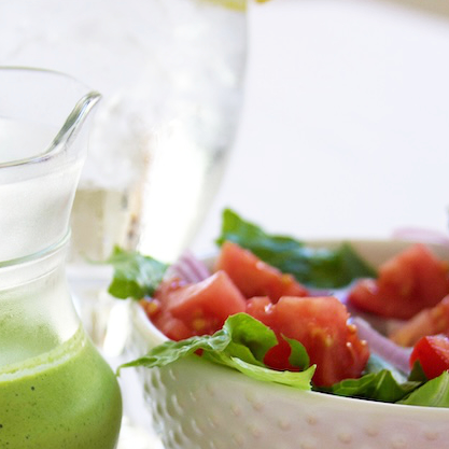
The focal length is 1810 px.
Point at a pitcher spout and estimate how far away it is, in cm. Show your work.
Location: (75, 122)
Edge pixels: (57, 149), (96, 92)
Apparent span = √((96 − 57)² + (149 − 92)²) = 69 px
True span ≈ 1.4 cm
Distance from the camera = focal length × true span ÷ apparent span = 1810 × 1.4 ÷ 69 = 36.7 cm
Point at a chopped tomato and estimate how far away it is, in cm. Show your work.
Location: (318, 337)
Edge pixels: (270, 306), (363, 367)
Apparent span = √((363 − 270)² + (367 − 306)²) = 111 px
True span ≈ 2.5 cm
Distance from the camera = focal length × true span ÷ apparent span = 1810 × 2.5 ÷ 111 = 40.8 cm
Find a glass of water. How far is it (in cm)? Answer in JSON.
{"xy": [140, 61], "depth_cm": 48.4}
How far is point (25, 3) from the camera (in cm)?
48.3
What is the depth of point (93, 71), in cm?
48.5
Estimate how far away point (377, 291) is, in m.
0.473
